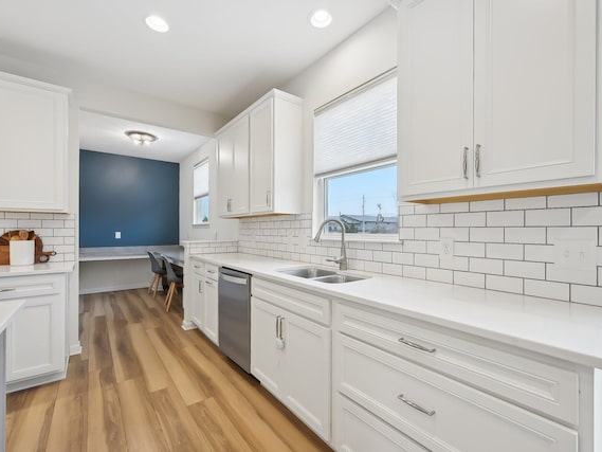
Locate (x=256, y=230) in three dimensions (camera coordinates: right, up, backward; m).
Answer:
(-0.52, -0.05, -3.49)

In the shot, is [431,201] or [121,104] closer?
[431,201]

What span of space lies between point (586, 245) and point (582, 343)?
596 mm

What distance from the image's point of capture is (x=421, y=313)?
3.54 feet

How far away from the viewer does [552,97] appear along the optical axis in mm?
1030

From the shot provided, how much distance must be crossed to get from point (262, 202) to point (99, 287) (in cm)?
446

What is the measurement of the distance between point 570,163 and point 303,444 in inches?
72.1

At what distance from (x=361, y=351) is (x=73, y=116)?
3.26 metres

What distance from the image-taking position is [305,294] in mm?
1695

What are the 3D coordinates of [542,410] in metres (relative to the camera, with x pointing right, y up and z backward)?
(0.68, -0.51, -0.81)

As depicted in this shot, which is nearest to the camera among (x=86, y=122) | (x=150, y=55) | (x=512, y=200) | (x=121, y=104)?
(x=512, y=200)

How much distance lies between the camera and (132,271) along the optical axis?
575 cm

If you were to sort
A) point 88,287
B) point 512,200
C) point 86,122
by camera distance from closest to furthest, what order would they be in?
point 512,200 → point 86,122 → point 88,287

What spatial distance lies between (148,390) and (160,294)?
3401 mm

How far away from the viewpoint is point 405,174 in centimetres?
152

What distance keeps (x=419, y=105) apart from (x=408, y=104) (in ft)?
0.21

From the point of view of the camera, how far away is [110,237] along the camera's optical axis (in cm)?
567

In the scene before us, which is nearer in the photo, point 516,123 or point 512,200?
point 516,123

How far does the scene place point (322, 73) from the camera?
8.47 feet

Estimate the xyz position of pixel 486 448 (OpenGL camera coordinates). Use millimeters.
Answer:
(596, -714, -936)

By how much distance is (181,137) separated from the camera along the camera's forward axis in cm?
470

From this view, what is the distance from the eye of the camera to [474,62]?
49.0 inches
